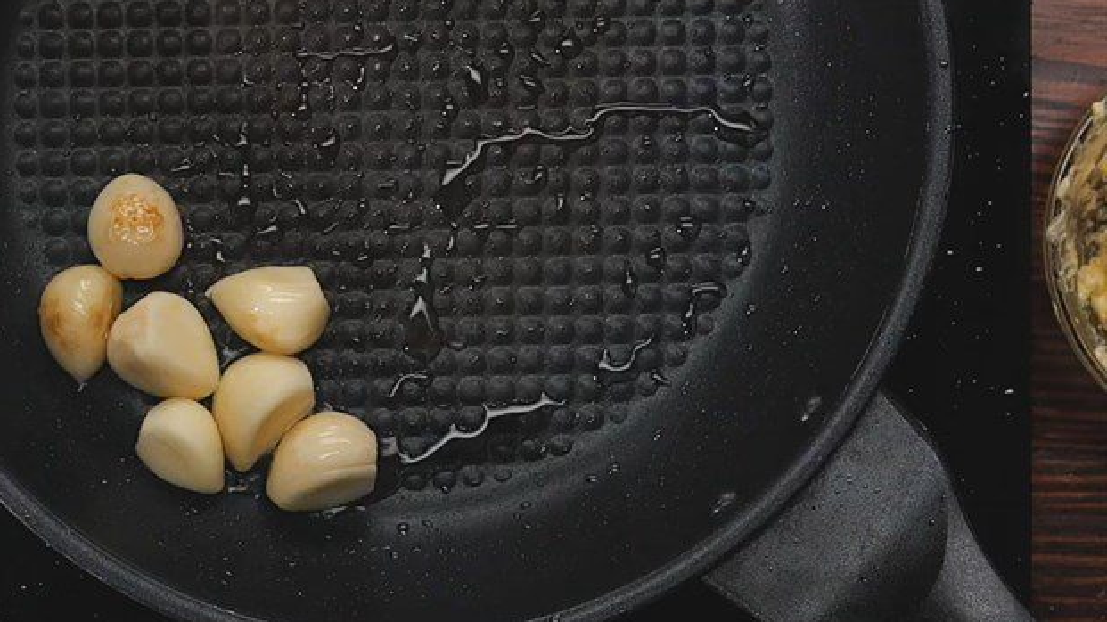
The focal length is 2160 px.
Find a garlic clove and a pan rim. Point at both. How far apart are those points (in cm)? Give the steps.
Garlic clove: pixel (273, 307), depth ~ 50.5 cm
Pan rim: pixel (612, 597), depth ~ 46.7 cm
Offset across the image ~ 9.6 cm
Depth offset = 50.5 - 46.7 = 3.8 cm
Distance = sqrt(offset across the image**2 + depth offset**2) = sqrt(9.6**2 + 3.8**2) = 10.3 cm
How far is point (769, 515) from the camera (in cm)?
46.6
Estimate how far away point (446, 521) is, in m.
0.517
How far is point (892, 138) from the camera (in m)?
0.504
